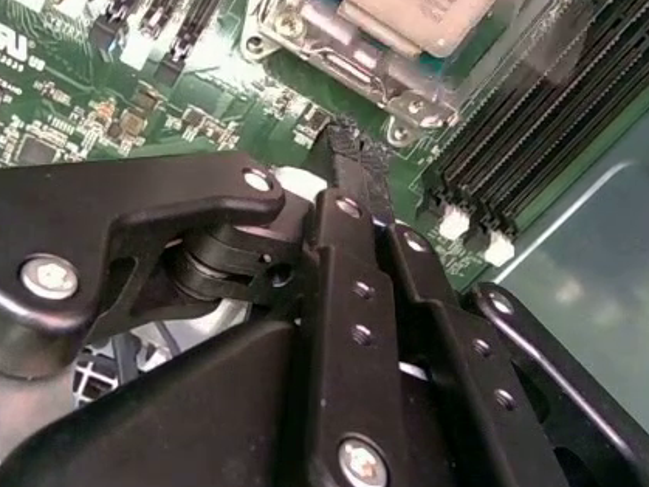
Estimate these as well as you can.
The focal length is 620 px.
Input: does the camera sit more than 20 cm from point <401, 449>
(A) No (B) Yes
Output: (A)
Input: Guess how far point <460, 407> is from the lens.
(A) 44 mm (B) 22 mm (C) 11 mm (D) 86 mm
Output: (D)
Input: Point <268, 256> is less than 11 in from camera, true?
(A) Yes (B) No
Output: (A)
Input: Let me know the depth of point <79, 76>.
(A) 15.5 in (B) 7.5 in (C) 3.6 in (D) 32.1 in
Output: (B)
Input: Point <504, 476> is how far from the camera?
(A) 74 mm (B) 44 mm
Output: (A)
